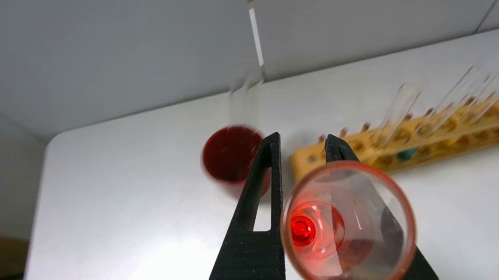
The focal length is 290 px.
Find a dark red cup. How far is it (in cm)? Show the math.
Pixel: (233, 143)
Edge pixels: (217, 181), (240, 125)
Size in the image = sqrt((240 - 217)^2 + (181 - 125)^2) = 61 px
Physical size: about 7.9 cm
Distance = focal length * physical size / size in the image = 290 * 7.9 / 61 = 37.6 cm
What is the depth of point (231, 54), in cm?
44.2
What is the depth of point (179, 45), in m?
0.407
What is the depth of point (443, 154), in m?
0.411
